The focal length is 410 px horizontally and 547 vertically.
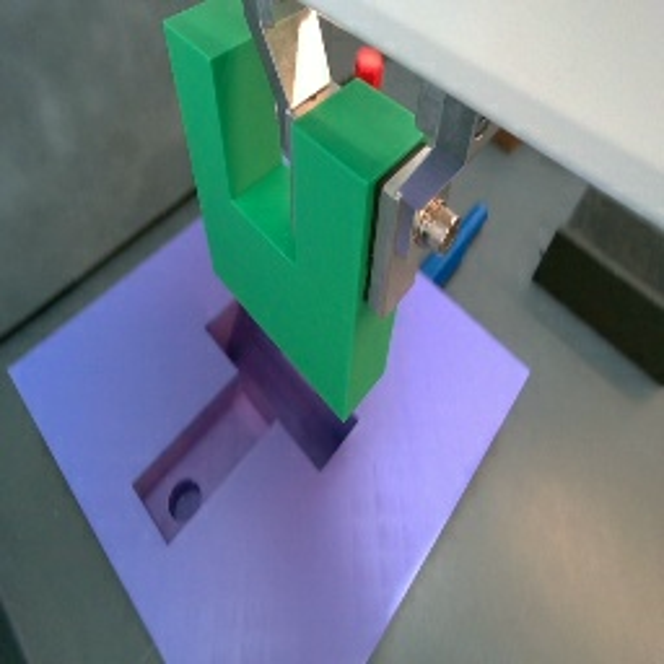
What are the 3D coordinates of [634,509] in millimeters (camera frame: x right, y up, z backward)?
(215, -91, -279)

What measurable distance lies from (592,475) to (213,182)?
11.56 inches

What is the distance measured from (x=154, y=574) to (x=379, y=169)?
0.179 metres

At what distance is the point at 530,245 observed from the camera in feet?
1.273

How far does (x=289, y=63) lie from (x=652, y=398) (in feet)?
1.146

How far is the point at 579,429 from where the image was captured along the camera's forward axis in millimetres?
304

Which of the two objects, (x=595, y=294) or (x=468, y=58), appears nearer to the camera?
(x=468, y=58)

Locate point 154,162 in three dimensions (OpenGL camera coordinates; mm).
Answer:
(-153, 117, -363)

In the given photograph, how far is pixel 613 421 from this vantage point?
309 millimetres

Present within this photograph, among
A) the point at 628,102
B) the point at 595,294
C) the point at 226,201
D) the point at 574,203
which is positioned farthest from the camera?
the point at 574,203

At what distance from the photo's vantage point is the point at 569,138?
61 millimetres

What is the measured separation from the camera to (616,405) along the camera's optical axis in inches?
12.38

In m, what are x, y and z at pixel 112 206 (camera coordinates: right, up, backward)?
(-0.181, 0.083, -0.346)

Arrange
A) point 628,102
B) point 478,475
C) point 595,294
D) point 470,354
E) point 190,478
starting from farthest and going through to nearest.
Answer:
point 595,294, point 478,475, point 470,354, point 190,478, point 628,102

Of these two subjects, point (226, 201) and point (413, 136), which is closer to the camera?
point (413, 136)

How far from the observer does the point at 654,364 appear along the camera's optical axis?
321mm

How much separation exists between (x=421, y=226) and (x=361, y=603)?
0.482ft

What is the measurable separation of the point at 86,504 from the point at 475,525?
0.770ft

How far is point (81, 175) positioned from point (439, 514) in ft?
1.093

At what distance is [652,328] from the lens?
0.310m

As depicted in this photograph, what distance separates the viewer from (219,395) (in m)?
0.246

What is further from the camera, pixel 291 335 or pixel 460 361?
pixel 460 361

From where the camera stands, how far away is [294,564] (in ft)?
0.669
